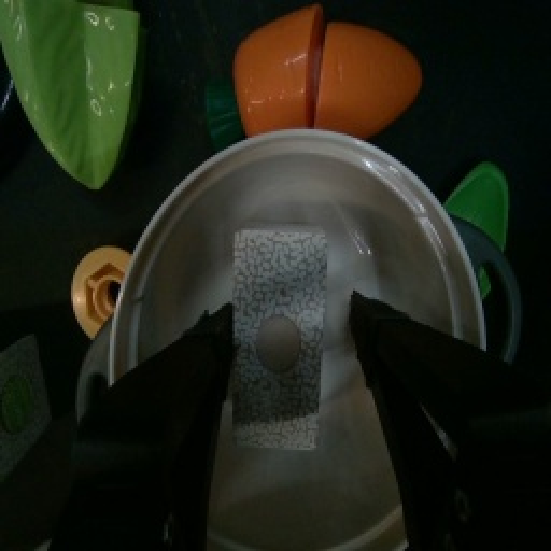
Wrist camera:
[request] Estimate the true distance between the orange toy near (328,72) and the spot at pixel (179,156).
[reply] It comes to 0.073 m.
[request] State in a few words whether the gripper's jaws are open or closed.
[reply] Open, with a gap between them.
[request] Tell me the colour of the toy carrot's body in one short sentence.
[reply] The toy carrot's body is orange.
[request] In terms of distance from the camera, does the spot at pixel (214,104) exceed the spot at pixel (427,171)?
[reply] no
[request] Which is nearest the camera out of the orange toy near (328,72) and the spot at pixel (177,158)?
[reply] The orange toy near (328,72), by the look of it.
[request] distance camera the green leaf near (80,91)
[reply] 0.111 m.
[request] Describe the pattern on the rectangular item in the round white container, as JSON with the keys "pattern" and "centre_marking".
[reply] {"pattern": "irregular mottled, maze-like patches in grey and white", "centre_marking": "plain greyish oval"}
